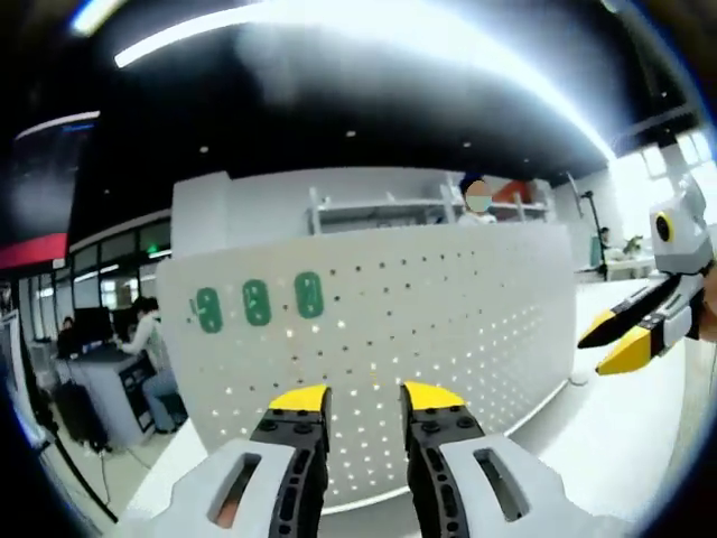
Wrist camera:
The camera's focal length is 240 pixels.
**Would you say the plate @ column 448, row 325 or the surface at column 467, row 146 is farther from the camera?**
the surface at column 467, row 146

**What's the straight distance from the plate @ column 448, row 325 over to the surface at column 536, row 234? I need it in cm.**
25 cm

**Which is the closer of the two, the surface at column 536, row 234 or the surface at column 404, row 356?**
the surface at column 404, row 356

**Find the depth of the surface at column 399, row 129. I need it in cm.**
229 cm

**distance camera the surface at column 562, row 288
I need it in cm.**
36 cm

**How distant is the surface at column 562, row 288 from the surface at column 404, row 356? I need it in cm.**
38 cm

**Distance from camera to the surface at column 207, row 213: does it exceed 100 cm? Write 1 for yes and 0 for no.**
1

